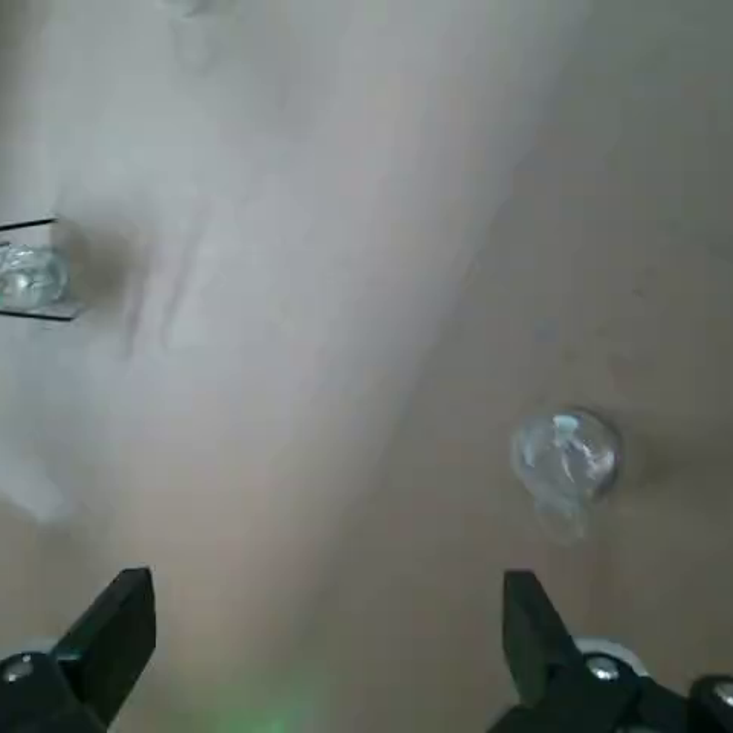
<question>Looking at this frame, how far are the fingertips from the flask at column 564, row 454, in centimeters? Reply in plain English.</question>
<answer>The gap is 40.9cm.</answer>
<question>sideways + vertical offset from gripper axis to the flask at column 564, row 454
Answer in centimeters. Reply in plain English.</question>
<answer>Move the gripper 18.2cm to the right and 6.3cm down.</answer>
